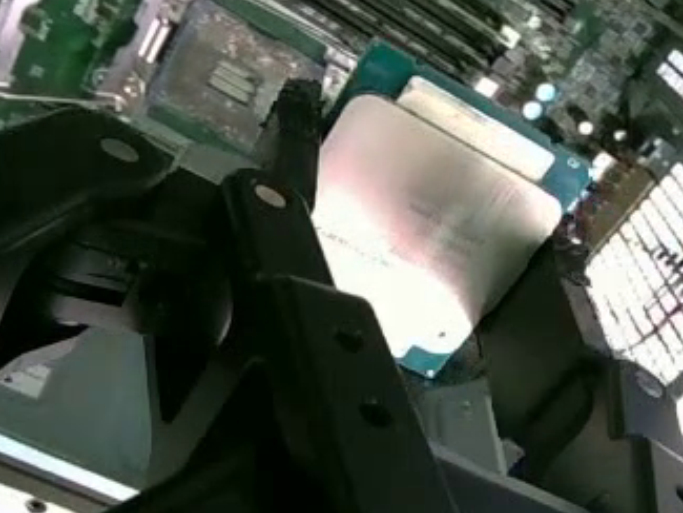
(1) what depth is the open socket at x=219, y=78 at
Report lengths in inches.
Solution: 13.8 inches
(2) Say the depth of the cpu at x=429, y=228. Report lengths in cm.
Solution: 14.6 centimeters
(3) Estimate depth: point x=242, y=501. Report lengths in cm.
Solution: 7.3 centimeters
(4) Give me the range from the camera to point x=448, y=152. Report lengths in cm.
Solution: 14.1 centimeters
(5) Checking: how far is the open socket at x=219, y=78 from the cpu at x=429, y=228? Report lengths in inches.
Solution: 8.9 inches
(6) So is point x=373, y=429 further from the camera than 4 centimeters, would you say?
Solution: yes
